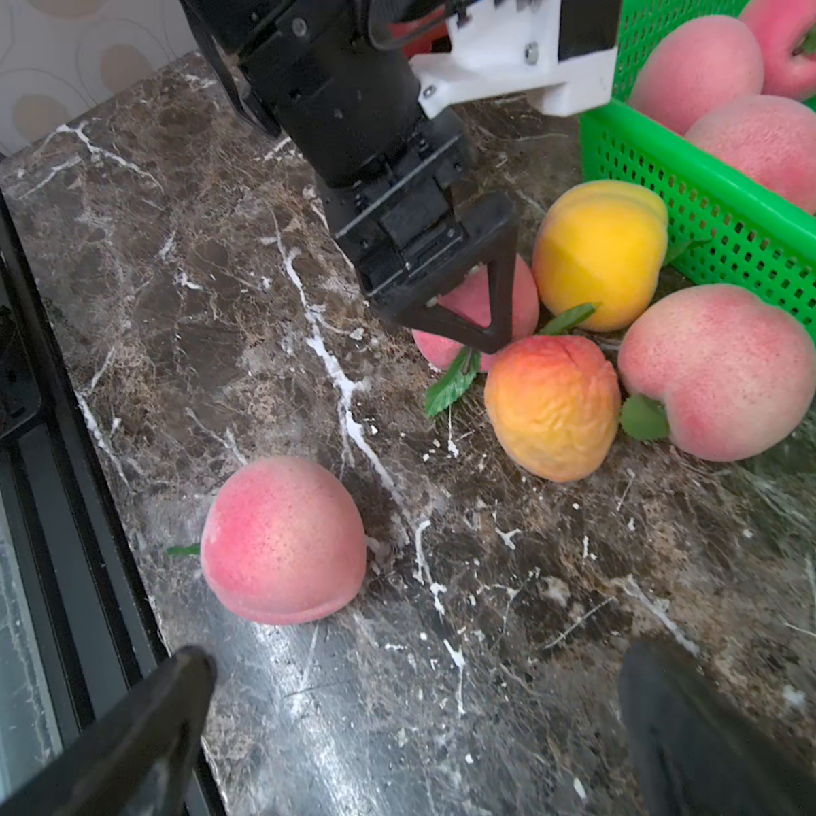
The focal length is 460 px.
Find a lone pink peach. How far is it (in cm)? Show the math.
Pixel: (284, 539)
Edge pixels: (201, 540), (366, 540)
Size in pixels = 366 - 201 = 165 px
Real size ≈ 7.5 cm
Distance from the camera = focal length · real size / size in pixels = 460 · 7.5 / 165 = 20.9 cm
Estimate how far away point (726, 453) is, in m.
0.214
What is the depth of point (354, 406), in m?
0.303
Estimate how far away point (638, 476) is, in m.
0.259
